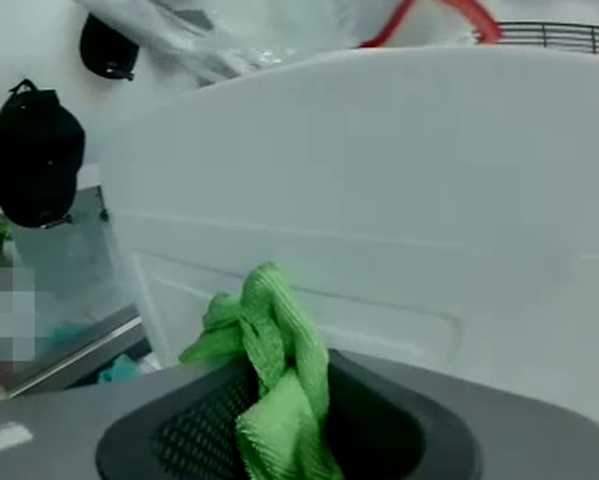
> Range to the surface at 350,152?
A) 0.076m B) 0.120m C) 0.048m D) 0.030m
A)
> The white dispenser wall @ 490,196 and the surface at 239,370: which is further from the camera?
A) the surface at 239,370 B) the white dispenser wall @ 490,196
A)
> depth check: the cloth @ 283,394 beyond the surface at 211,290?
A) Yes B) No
B)
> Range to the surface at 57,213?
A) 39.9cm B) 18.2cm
A)
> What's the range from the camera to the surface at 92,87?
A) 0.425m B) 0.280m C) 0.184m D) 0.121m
A)
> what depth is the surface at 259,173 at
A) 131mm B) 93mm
B)
